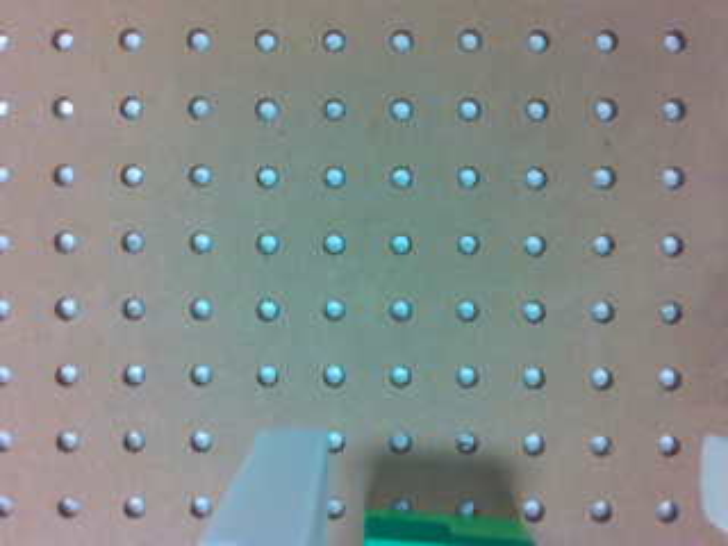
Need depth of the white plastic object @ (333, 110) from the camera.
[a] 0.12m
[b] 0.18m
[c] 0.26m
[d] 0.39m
c

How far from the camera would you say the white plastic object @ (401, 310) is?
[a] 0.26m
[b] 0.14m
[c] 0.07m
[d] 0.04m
a

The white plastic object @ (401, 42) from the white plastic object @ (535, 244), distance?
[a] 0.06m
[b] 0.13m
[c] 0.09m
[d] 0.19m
c

